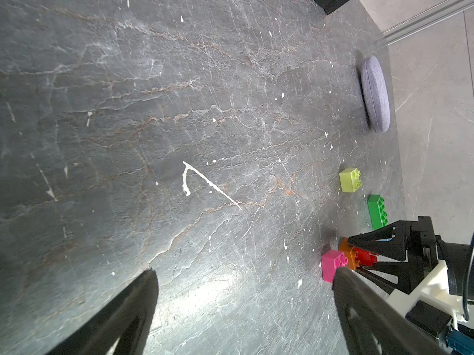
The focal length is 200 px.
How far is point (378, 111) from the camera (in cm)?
43.7
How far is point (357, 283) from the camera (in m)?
0.082
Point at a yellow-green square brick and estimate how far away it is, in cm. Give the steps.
Pixel: (350, 181)
Edges: (349, 168), (352, 192)
Apparent span = √((352 - 349)² + (192 - 168)²) = 24 px
Actual span ≈ 3.8 cm
Distance from the camera = focal length · actual span / apparent span = 200 · 3.8 / 24 = 31.7 cm
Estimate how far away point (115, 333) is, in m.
0.065
